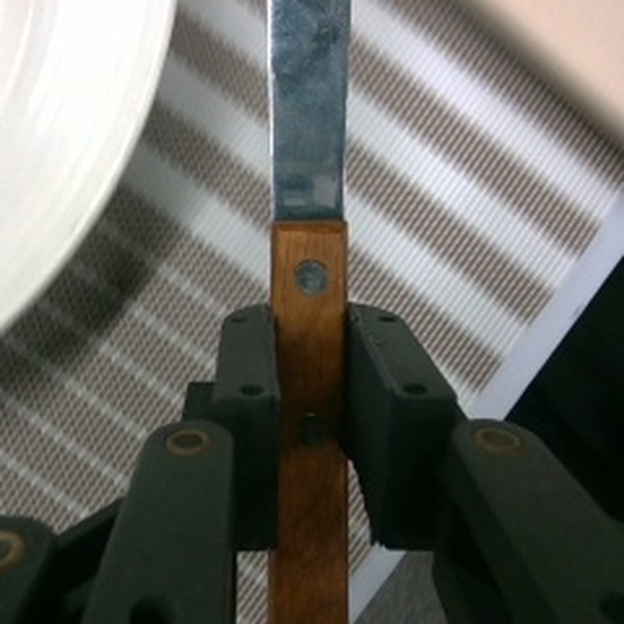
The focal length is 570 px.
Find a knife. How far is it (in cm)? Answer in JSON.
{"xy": [321, 310], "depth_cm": 8.8}
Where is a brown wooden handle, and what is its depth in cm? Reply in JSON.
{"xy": [310, 573], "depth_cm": 8.9}
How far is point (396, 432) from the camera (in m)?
0.071
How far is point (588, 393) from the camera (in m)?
0.158
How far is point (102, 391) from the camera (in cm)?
15.0
